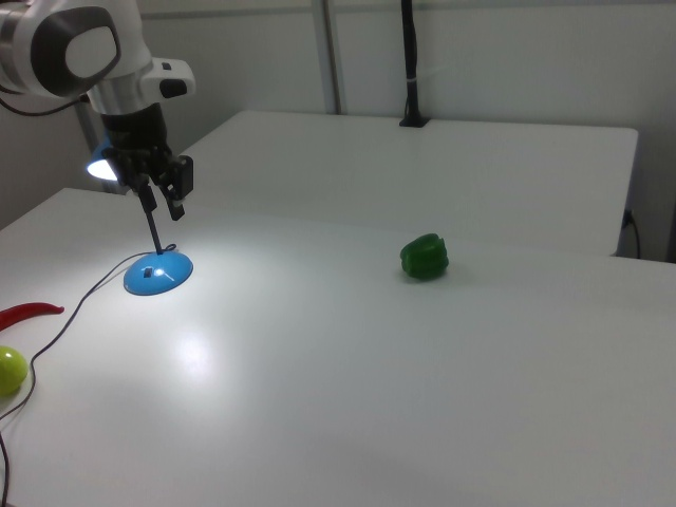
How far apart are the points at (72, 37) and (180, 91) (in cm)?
16.4
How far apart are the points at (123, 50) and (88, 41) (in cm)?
7.0
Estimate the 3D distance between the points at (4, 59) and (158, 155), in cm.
22.3
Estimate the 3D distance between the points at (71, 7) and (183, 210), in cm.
31.7
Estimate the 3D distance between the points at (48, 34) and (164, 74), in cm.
16.1
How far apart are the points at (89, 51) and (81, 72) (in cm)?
2.4
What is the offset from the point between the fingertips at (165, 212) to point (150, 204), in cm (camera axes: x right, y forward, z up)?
-2.2, 0.3, 1.3
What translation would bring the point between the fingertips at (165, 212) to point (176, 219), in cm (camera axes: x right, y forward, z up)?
2.2, -2.0, -1.0
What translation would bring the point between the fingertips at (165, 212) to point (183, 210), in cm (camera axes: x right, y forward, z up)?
3.1, -1.9, 0.2
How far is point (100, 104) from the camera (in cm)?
77.8
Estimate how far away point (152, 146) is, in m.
0.829
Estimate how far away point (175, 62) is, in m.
0.822
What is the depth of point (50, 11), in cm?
65.6
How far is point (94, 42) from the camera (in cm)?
68.3
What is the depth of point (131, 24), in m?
0.740
